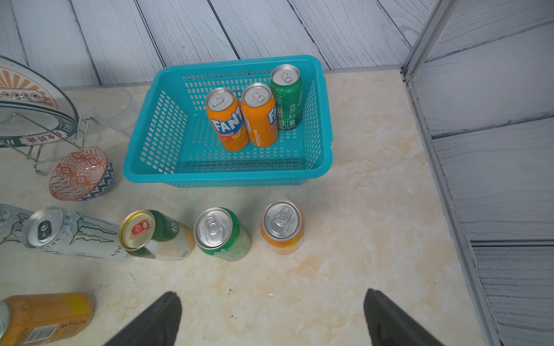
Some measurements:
> Can you tell me the distance from the gripper's fingers to the orange can at (258, 100)? I need it in inches.
Distance from the fingertips to the orange can at (258, 100): 12.0 inches.
> Say whether I should move up or down, in my camera's view, to point at the green can at (285, 84).
In this camera frame, the fingers aim at the green can at (285, 84) once they move up.
> How far across, left or right, is the white can at (60, 231) from the jaws? I need it in inches.
The off-center distance of the white can at (60, 231) from the gripper centerline is 10.8 inches left.
> what sideways move puts the gripper in line with the teal basket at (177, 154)? I need it in inches.
Lining my fingers up with the teal basket takes a sideways move of 8.5 inches left.
> Distance from the jaw tips to the green can at (285, 84) along the approach axis? I need it in inches.
Measured along the approach axis, the fingertips are short of the green can at (285, 84) by 12.8 inches.
> left or right for the green can at (285, 84)
To grasp the green can at (285, 84), the jaws have to slide right.
